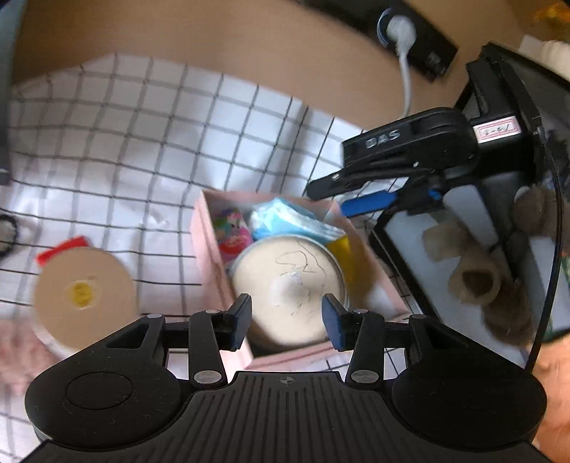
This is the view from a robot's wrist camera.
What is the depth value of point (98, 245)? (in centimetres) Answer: Around 24.5 cm.
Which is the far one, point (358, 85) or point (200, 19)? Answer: I'd go with point (358, 85).
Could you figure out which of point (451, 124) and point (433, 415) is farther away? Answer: point (451, 124)
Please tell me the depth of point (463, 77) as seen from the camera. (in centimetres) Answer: Close to 33.1 cm.
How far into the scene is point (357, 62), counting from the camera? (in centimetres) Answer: Roughly 30.7 cm.
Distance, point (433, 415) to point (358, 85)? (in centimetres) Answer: About 39.6 cm apart.
